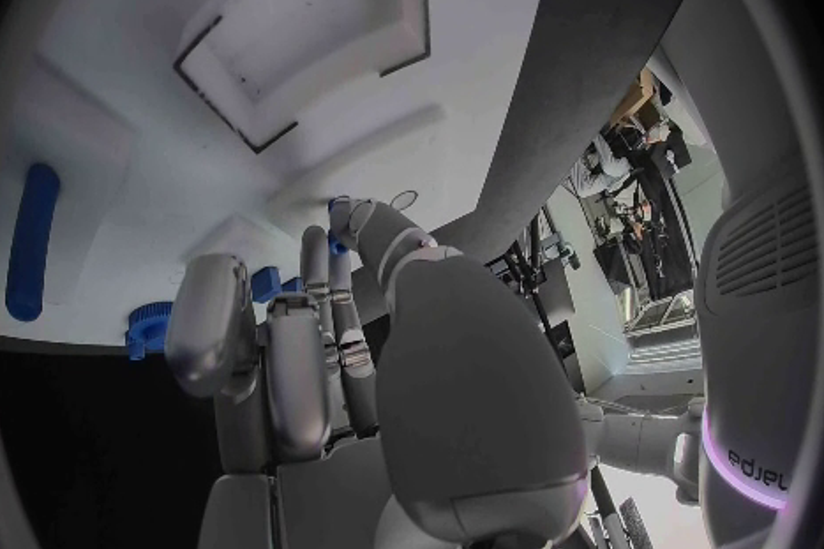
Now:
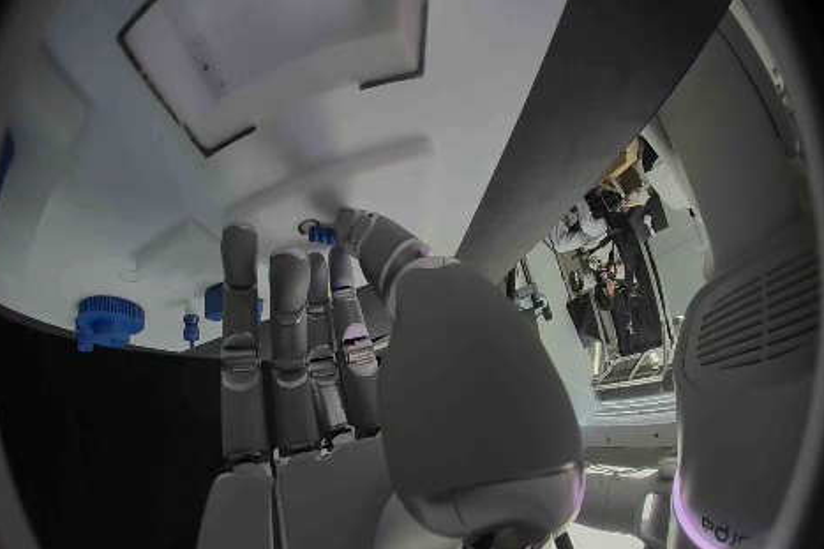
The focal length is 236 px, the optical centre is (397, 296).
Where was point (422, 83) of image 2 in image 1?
[431, 62]
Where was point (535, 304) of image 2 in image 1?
[561, 253]
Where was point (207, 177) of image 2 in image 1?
[252, 172]
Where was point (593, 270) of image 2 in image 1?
[619, 214]
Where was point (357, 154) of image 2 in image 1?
[380, 130]
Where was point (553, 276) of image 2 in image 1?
[577, 222]
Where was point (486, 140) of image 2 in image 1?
[492, 97]
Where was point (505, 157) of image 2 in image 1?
[513, 110]
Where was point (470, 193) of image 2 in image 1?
[484, 148]
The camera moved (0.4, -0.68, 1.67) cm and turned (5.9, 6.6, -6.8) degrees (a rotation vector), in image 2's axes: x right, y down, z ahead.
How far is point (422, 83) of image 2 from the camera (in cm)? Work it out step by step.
In image 1: (431, 62)
Lens distortion: too large to triangulate
Depth ≈ 7.5 cm
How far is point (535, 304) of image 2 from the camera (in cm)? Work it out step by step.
In image 1: (561, 253)
Lens distortion: too large to triangulate
Depth ≈ 151.7 cm
